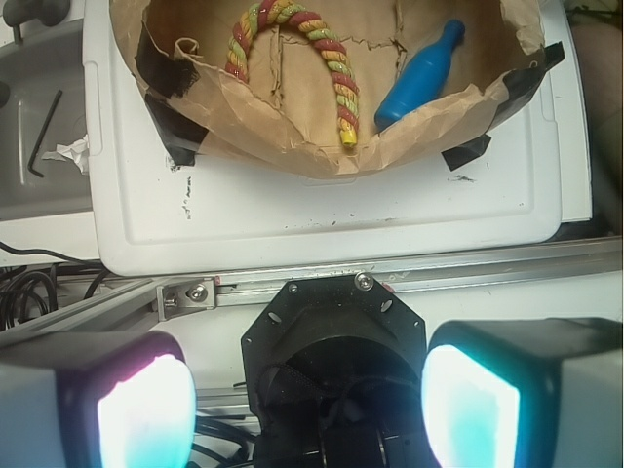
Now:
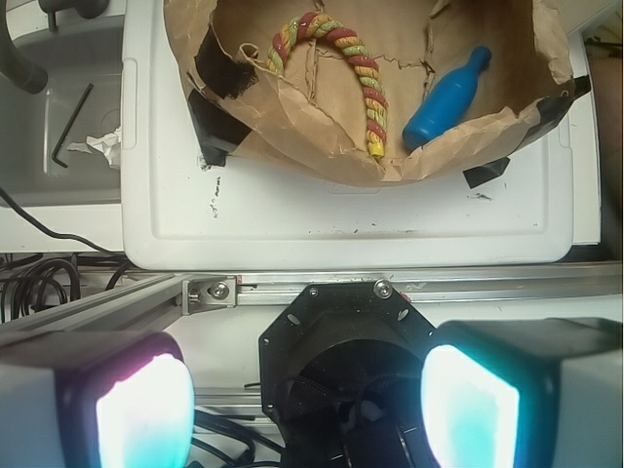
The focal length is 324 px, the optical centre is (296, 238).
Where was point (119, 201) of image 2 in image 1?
[91, 208]
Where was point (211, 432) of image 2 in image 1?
[199, 434]
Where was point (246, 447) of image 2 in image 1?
[238, 446]
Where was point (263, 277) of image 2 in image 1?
[241, 276]
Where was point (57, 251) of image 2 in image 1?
[37, 263]
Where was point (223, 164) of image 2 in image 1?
[193, 163]
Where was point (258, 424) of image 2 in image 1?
[248, 423]
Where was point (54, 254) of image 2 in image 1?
[34, 267]
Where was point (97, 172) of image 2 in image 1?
[73, 179]
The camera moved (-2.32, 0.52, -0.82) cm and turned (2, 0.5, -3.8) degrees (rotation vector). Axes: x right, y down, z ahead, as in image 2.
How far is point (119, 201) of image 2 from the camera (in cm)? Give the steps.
Match in image 1: (91, 208)
Lens distortion: too large to triangulate
Estimated depth ≈ 29.8 cm
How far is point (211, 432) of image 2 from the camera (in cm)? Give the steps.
Match in image 1: (199, 434)
Lens distortion: too large to triangulate
Estimated depth ≈ 30.2 cm
